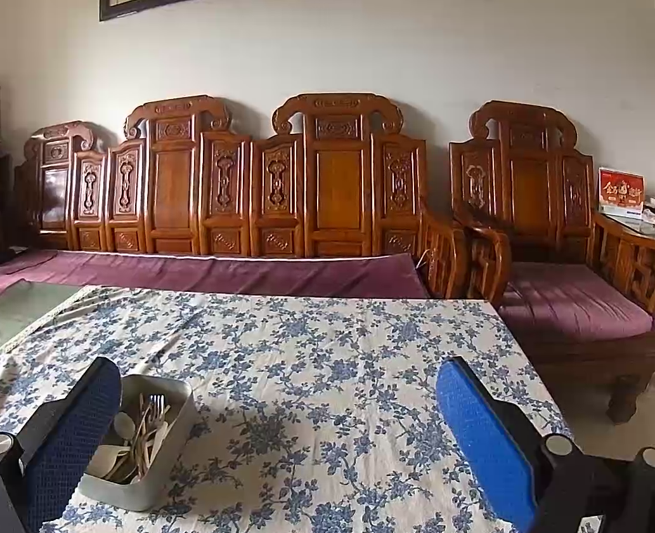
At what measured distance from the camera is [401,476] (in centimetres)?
43.8

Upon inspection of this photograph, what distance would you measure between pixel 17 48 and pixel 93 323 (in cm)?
195.2

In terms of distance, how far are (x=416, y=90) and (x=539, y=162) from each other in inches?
23.66

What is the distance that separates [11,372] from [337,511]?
0.639 m

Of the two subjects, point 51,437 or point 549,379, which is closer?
point 51,437

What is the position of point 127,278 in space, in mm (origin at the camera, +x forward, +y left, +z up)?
(1315, 739, -48)

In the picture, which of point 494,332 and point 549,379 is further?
point 549,379

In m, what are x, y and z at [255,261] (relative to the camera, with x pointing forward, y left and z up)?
(1.495, 0.279, 0.018)

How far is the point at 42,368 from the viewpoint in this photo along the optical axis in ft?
1.912

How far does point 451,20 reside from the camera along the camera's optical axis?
1.353 metres

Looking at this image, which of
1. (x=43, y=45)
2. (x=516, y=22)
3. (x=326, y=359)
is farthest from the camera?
(x=43, y=45)

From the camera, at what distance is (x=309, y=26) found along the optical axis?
4.627 feet

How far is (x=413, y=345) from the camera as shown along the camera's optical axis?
0.736 meters

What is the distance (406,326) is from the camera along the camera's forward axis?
0.808 m

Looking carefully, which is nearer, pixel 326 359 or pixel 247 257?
pixel 326 359

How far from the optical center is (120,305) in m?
0.857

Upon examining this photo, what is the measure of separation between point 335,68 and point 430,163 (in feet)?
1.829

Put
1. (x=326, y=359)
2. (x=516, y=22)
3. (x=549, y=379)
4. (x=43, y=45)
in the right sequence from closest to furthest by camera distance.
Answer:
(x=326, y=359) < (x=549, y=379) < (x=516, y=22) < (x=43, y=45)

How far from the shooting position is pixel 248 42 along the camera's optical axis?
1444 millimetres

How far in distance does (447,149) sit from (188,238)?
1.165 metres

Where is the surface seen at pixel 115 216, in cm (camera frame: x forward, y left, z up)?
(160.2, 97.4, 22.8)

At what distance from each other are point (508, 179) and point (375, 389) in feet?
3.999

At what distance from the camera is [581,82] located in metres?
1.364
